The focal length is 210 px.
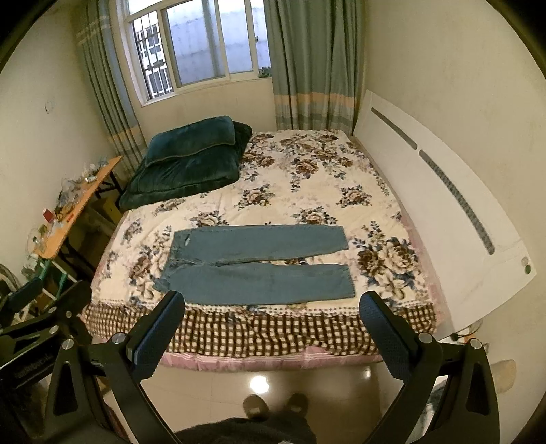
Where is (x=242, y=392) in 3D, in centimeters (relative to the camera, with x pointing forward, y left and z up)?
(86.1, 16.0, -85.2)

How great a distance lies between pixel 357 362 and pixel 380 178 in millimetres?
1107

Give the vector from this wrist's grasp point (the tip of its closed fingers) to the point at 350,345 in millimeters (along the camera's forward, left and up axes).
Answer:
(484, -271, -361)

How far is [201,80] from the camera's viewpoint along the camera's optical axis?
1557 mm

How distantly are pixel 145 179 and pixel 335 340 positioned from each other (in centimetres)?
143.0

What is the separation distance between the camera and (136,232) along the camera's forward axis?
1065 mm

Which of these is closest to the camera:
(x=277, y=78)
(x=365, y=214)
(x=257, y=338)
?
(x=257, y=338)

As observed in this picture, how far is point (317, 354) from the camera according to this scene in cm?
60.3

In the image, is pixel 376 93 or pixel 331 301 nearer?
pixel 331 301

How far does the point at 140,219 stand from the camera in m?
1.139

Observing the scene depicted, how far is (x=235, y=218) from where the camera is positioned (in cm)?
107.1

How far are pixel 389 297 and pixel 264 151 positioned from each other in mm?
1257

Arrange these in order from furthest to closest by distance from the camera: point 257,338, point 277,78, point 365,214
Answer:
point 277,78 → point 365,214 → point 257,338

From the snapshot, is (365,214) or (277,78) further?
(277,78)

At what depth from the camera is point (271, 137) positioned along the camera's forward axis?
161.9 cm

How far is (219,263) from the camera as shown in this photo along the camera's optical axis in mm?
884

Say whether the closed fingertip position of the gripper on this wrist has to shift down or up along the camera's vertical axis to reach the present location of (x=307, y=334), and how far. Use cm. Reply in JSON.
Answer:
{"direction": "down", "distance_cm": 31.7}

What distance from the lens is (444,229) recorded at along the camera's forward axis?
0.726 meters

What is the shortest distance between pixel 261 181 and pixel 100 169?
4.950 ft

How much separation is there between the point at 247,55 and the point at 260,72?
22.1 centimetres

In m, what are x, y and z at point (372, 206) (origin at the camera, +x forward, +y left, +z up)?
(1.055, -0.548, 0.133)

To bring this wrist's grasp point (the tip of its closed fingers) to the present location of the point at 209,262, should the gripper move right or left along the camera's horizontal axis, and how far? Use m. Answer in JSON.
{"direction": "left", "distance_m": 0.282}

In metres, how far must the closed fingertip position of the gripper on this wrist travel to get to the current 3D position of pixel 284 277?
0.701

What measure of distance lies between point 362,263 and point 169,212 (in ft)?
3.513

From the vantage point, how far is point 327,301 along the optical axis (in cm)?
73.4

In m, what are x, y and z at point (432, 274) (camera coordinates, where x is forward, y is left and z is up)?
(0.746, -0.738, -0.200)
